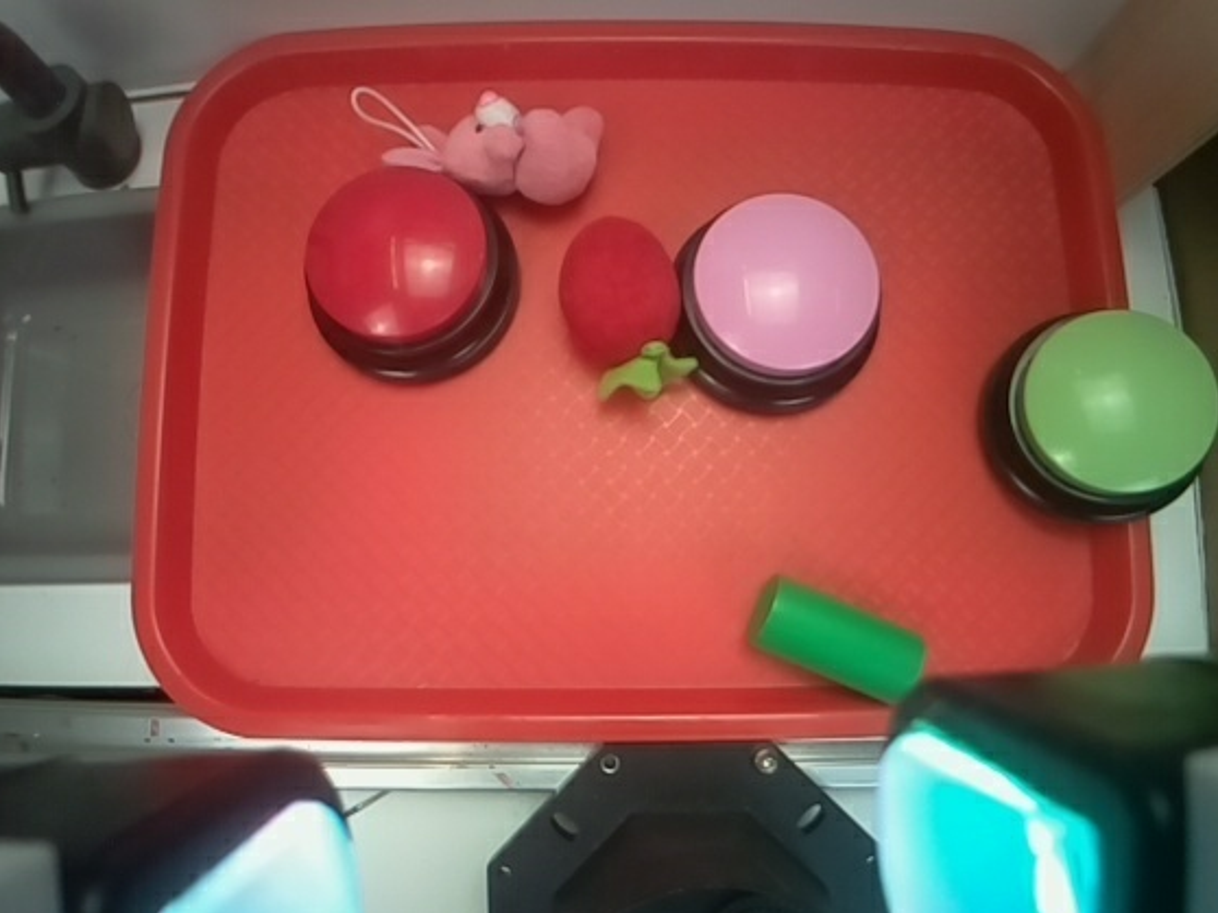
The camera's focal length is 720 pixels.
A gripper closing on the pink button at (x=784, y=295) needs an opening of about 0.075 metres.
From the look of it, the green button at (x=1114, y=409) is 0.260 metres from the camera.
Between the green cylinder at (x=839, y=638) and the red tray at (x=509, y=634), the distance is 0.131 metres.
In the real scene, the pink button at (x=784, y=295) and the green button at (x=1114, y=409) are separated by 0.131 metres, point to point.
